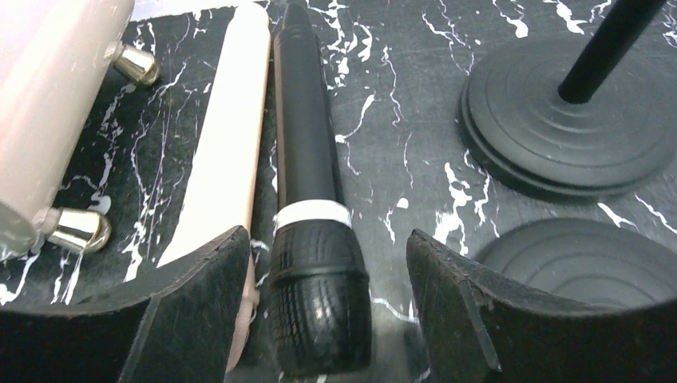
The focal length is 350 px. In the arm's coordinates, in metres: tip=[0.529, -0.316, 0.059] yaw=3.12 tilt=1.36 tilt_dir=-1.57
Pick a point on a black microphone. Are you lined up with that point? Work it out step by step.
Black microphone: at (318, 278)
Going straight down, the gripper lands at: (326, 235)
Gap right in the picture ~ -0.003 m
Gap up in the picture ~ -0.018 m
Picture right, in the arm's axes = (cos(yaw), sin(yaw)) = (cos(3.12), sin(3.12)) = (-1.000, 0.022)
Picture up, in the arm's axes = (-sin(yaw), cos(yaw)) = (-0.022, -1.000)
Move = gap right * picture right + gap up * picture up = -0.003 * (-1.000, 0.022) + (-0.018) * (-0.022, -1.000) = (0.003, 0.018) m
Target = tip + move = (0.529, -0.316) + (0.003, 0.018) = (0.532, -0.298) m
Length of the move = sqrt(0.003**2 + 0.018**2) = 0.018 m
Lined up (within 0.02 m)? 0.018 < 0.02, so yes
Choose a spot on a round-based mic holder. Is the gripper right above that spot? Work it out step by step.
Round-based mic holder: at (570, 135)
Going straight down, the gripper lands at: (326, 235)
Gap right in the picture ~ 0.126 m
Gap up in the picture ~ 0.058 m
Picture right, in the arm's axes = (cos(yaw), sin(yaw)) = (cos(3.12), sin(3.12)) = (-1.000, 0.022)
Picture up, in the arm's axes = (-sin(yaw), cos(yaw)) = (-0.022, -1.000)
Move = gap right * picture right + gap up * picture up = 0.126 * (-1.000, 0.022) + 0.058 * (-0.022, -1.000) = (-0.127, -0.055) m
Target = tip + move = (0.529, -0.316) + (-0.127, -0.055) = (0.402, -0.371) m
Length of the move = sqrt((-0.127)**2 + (-0.055)**2) = 0.138 m
Lined up (within 0.02 m)? 0.138 >= 0.02, so no
